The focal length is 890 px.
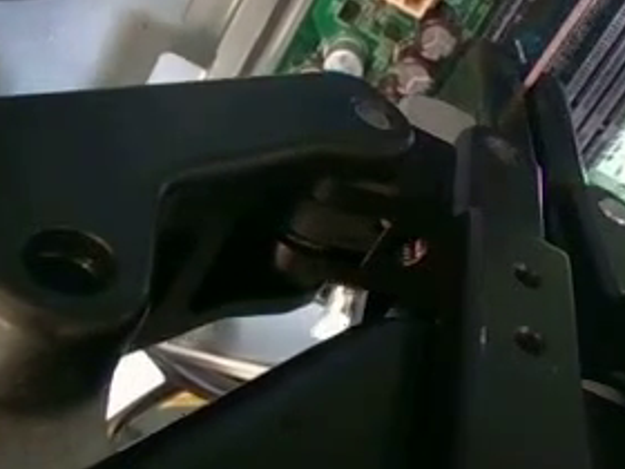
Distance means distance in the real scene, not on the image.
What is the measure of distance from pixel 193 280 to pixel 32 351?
32mm

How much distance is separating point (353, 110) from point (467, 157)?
1.6 centimetres

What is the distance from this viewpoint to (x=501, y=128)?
0.13m

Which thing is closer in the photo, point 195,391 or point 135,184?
point 135,184

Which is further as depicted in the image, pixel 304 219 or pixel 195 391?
pixel 195 391

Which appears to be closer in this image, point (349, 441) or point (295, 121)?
point (349, 441)

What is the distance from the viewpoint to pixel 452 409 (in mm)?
73

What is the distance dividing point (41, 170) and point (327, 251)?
3.8cm

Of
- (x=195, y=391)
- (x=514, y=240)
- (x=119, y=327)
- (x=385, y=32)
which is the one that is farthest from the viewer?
(x=195, y=391)

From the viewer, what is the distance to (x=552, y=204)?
0.12 metres

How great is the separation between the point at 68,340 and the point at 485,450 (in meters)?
0.03

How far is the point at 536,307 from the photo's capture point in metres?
0.09

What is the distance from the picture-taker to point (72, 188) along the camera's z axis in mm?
80

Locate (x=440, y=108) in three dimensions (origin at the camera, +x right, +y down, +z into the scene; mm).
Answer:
(19, -19, 132)

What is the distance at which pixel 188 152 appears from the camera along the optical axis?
0.294ft

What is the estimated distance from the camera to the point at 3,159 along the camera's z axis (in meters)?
0.08

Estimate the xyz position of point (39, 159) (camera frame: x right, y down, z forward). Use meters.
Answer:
(-0.023, -0.007, 0.081)

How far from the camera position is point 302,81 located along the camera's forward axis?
110 millimetres

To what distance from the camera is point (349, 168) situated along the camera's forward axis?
0.10 m

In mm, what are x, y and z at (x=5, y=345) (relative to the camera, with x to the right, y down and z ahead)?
(-22, 8, 70)

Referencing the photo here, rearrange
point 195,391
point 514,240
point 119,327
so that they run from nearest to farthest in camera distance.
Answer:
1. point 119,327
2. point 514,240
3. point 195,391

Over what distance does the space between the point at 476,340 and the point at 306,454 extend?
1.8cm

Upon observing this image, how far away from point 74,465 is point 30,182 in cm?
2.3
